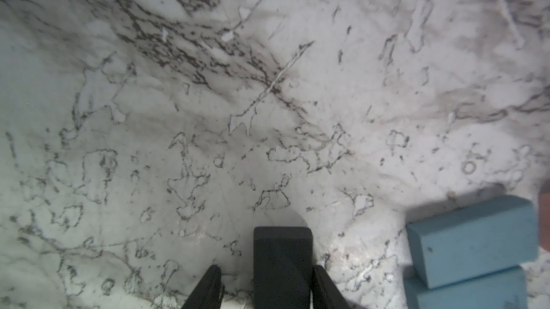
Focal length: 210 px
The black eraser at (281, 278) lies roughly 13 mm from the fingertips.
